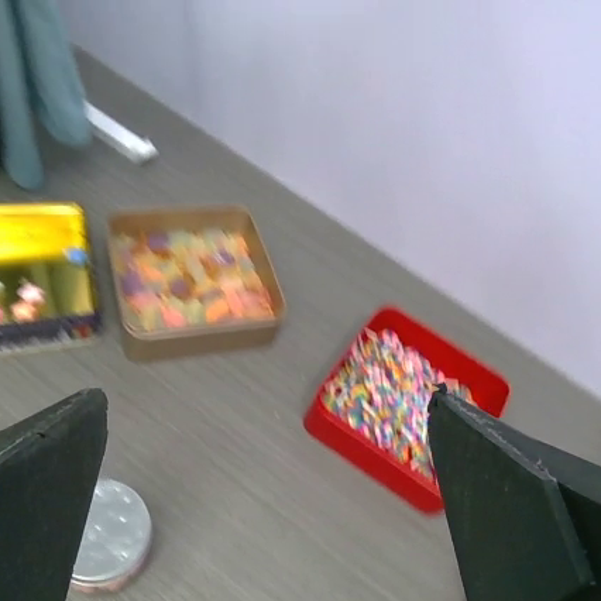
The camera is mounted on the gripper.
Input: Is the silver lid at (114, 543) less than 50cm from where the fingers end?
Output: Yes.
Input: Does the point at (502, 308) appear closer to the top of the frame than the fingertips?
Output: Yes.
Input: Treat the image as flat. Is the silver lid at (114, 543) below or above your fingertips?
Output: Below.
